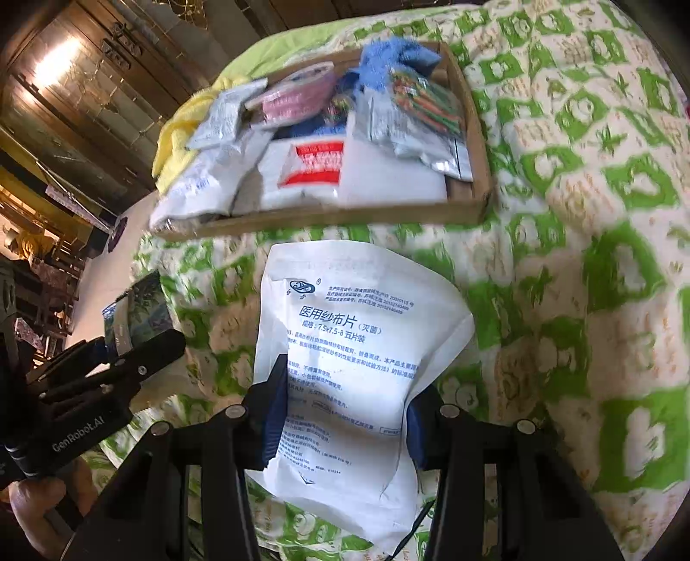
Given the surface at 332,193 and the surface at 388,278, return the one closer to the camera. Return JSON.

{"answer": "surface at 388,278"}

Given the surface at 498,250 and the surface at 327,234, return the one closer to the camera. Return JSON.

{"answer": "surface at 498,250"}

Given the surface at 561,264 and the surface at 499,261, return the one closer to the camera. Return JSON.

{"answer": "surface at 561,264"}

Tell me the distance from the camera to the surface at 282,311. Measure in mm. Return JSON.

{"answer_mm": 125}

